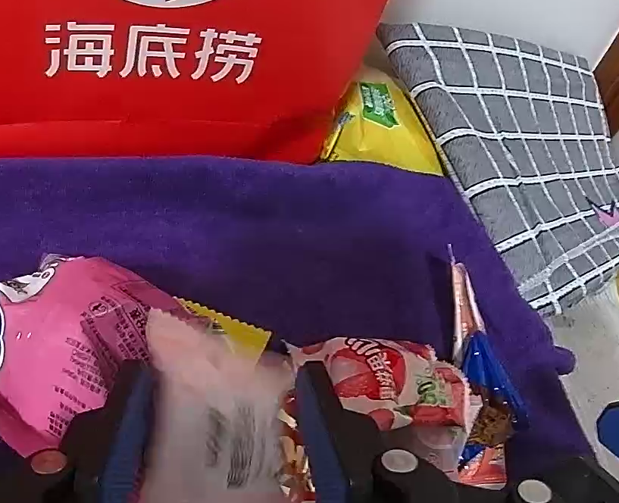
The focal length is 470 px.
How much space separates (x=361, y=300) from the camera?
0.812 ft

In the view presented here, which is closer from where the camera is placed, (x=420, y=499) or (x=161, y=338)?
(x=420, y=499)

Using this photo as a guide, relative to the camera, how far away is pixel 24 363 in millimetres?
112

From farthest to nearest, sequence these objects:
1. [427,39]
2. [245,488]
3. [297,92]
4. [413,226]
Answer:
1. [427,39]
2. [413,226]
3. [297,92]
4. [245,488]

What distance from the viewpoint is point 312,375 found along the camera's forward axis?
0.360 ft

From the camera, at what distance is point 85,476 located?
0.065 metres

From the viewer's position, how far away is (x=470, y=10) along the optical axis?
0.360m

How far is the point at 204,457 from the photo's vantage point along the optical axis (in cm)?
9.5

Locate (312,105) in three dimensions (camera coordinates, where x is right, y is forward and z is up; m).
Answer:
(0.003, 0.242, 0.078)

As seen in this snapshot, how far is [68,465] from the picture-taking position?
66 millimetres

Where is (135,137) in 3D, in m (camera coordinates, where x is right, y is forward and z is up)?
(-0.083, 0.211, 0.056)

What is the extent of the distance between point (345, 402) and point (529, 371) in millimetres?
124

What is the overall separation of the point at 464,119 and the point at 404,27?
82mm

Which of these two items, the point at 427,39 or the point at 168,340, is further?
the point at 427,39

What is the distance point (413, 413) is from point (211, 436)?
3.81 inches

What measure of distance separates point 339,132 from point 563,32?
35.2 centimetres

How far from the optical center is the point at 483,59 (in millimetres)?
348

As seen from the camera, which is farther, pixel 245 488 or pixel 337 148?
pixel 337 148

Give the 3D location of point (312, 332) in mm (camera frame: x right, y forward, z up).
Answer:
(2, 224, -39)

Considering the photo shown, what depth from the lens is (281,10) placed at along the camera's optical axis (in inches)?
7.39

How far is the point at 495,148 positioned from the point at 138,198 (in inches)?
9.95

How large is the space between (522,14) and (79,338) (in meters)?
0.466

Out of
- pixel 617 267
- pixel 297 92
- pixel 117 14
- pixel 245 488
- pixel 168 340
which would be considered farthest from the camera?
pixel 617 267
